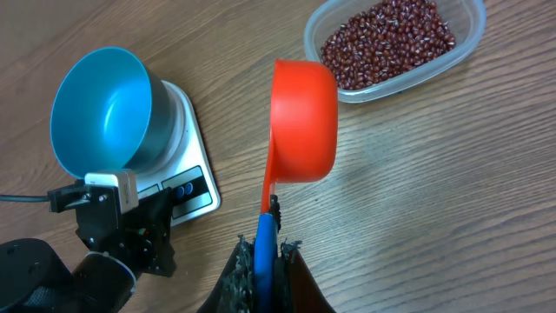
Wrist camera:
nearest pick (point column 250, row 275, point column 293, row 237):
Point column 250, row 275.
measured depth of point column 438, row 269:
29.4 centimeters.
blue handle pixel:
column 265, row 251
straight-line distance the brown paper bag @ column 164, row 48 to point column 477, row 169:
Not in view.
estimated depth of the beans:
30.0 centimeters.
